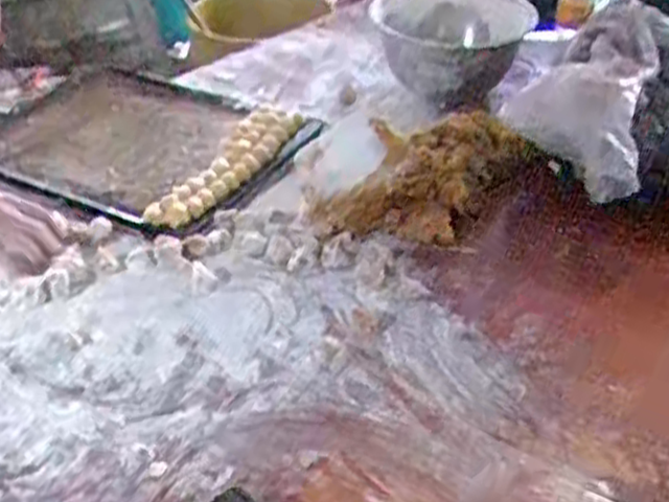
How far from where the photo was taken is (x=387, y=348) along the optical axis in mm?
839

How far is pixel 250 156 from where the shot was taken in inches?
43.19

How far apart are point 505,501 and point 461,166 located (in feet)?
1.492

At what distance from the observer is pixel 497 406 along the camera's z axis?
777 millimetres

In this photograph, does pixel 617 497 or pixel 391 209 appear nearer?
pixel 617 497

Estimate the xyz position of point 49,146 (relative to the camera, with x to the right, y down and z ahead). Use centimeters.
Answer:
(-41.5, -15.2, 120.2)

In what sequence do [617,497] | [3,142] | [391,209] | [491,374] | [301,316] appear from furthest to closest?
[3,142] → [391,209] → [301,316] → [491,374] → [617,497]

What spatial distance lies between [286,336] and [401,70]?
0.529m

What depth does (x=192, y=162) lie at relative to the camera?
1094 millimetres

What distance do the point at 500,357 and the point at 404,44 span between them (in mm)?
562

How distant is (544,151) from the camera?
94.0 centimetres

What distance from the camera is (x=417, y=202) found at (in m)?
1.013

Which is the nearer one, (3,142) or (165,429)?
(165,429)

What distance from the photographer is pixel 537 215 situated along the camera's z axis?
104.8cm

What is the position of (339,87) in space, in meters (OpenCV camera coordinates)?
(0.007, -0.259, 1.302)

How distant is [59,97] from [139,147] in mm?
216

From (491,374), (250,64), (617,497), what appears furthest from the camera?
(250,64)

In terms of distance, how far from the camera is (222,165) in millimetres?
1079

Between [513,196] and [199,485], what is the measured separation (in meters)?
0.557

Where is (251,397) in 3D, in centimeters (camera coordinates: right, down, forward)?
(-8.1, 14.2, 79.7)

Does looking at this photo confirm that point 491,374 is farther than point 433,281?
No

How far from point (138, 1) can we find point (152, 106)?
909 mm

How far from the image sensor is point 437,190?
100.2 cm
